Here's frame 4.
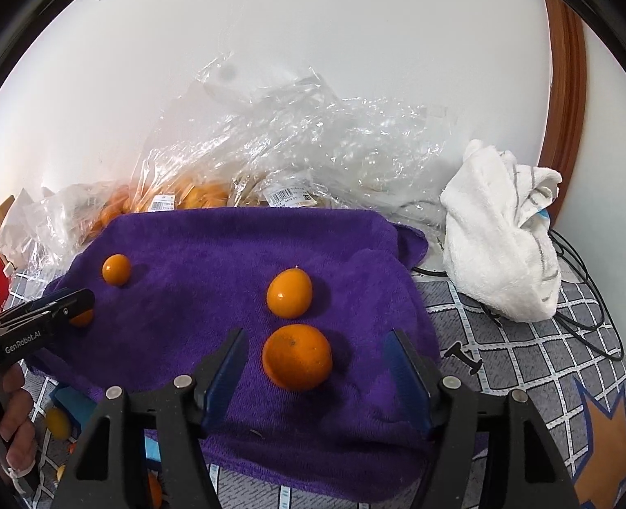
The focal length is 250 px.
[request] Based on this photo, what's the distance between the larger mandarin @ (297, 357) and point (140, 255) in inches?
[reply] 9.0
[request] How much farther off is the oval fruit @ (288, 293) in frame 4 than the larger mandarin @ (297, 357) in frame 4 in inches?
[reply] 1.6
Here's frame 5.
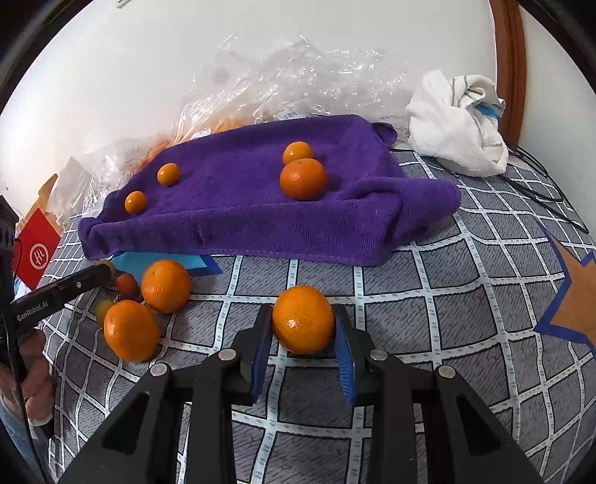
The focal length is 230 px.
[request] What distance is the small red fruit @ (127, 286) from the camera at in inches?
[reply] 6.0
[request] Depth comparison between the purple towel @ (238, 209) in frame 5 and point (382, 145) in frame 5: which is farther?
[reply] point (382, 145) in frame 5
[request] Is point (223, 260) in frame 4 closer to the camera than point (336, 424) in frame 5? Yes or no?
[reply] no
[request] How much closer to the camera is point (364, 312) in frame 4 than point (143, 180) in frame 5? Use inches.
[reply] 4.4
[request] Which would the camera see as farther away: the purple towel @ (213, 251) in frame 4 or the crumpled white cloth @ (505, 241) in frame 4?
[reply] purple towel
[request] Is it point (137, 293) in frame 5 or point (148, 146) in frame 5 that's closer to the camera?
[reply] point (137, 293) in frame 5
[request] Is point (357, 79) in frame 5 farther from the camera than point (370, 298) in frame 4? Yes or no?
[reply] yes
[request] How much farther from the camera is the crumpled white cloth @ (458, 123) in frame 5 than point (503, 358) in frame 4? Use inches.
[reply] 1.0
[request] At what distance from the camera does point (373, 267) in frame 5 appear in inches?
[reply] 5.7
